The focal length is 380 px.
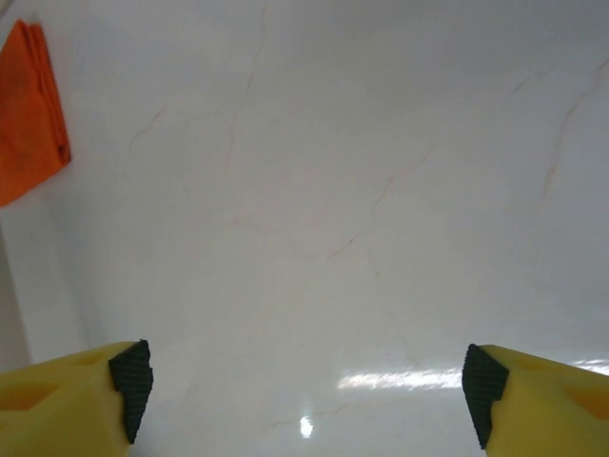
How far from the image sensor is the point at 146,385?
9.2 cm

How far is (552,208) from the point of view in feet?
0.78

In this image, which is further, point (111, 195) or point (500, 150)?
point (111, 195)

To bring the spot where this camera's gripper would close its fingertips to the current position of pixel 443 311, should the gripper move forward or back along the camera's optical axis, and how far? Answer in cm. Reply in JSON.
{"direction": "forward", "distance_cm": 18.5}

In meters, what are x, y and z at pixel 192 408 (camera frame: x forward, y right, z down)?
(0.438, -0.130, 0.213)

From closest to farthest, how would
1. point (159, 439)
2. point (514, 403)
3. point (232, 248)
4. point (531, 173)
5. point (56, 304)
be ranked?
1. point (514, 403)
2. point (531, 173)
3. point (232, 248)
4. point (159, 439)
5. point (56, 304)

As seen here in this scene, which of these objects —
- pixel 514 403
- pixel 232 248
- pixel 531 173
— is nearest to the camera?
pixel 514 403

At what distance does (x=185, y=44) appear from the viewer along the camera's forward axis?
38.9 centimetres

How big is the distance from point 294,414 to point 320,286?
0.442 feet

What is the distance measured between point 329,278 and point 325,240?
0.03 meters

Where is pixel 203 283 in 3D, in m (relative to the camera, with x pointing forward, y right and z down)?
(0.408, -0.109, 0.060)

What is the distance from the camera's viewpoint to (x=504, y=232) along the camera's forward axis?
25.3 centimetres

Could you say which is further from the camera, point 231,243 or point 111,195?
point 111,195

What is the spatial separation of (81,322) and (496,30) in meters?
0.61

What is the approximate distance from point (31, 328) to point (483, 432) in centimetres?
75.8

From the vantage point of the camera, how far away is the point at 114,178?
47.3cm

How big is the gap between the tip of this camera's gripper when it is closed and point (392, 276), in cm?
21.5

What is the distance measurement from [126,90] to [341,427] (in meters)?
0.44

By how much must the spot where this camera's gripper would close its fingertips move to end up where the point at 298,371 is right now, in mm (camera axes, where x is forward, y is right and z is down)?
(259, -6, 102)

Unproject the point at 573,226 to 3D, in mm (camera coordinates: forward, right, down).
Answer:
(233, 170, -2)

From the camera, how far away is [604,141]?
0.22 meters

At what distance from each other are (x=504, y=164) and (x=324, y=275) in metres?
0.16

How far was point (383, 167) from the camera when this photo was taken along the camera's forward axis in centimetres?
29.3

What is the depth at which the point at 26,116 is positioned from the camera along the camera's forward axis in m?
0.54

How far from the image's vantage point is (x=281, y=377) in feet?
1.20

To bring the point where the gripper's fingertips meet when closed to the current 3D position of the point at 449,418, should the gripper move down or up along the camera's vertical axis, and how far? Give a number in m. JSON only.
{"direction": "down", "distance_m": 0.112}

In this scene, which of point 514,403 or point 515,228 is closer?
point 514,403
